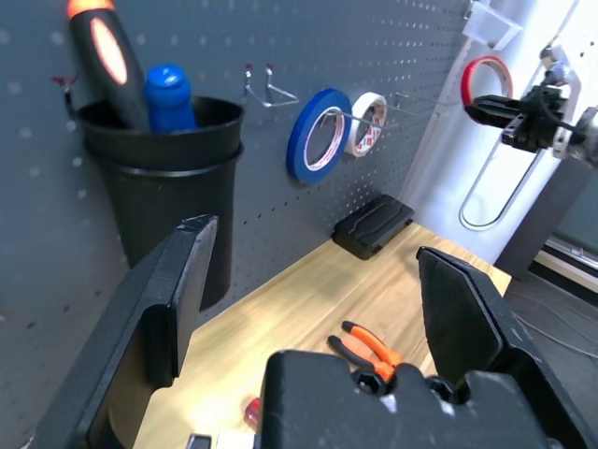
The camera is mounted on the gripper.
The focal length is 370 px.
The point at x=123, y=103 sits 20 centimeters from the camera.
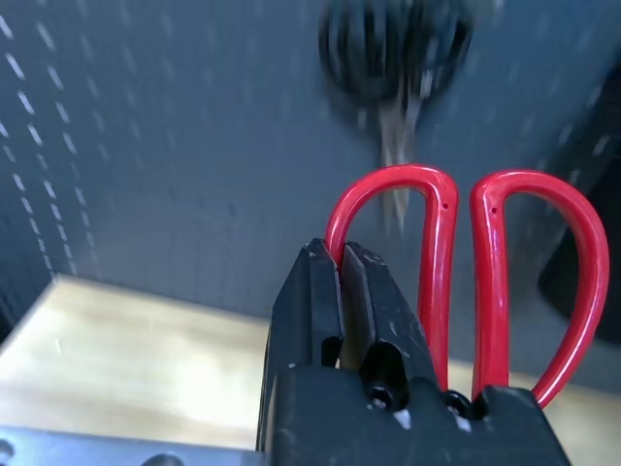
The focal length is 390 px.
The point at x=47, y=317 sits 38 centimeters from the camera.
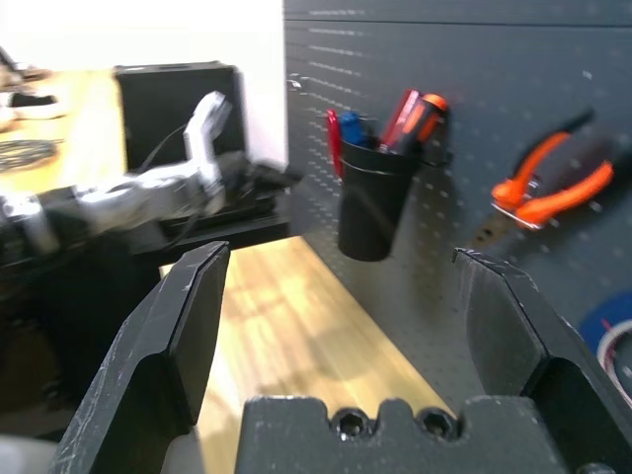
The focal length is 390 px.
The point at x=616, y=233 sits 26 centimeters from the camera.
